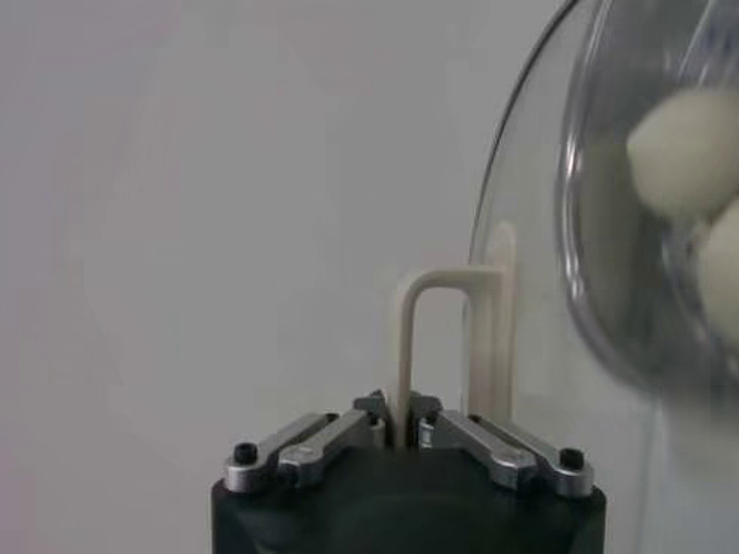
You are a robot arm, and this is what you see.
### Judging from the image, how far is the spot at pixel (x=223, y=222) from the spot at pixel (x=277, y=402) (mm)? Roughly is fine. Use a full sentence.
Between the spot at pixel (x=223, y=222) and the spot at pixel (x=277, y=402), the distance is 213 mm.

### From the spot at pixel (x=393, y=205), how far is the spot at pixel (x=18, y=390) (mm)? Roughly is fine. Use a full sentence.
Between the spot at pixel (x=393, y=205) and the spot at pixel (x=18, y=390), the distance is 485 mm.

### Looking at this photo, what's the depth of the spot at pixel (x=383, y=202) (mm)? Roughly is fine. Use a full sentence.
The camera is separated from the spot at pixel (x=383, y=202) by 558 mm.

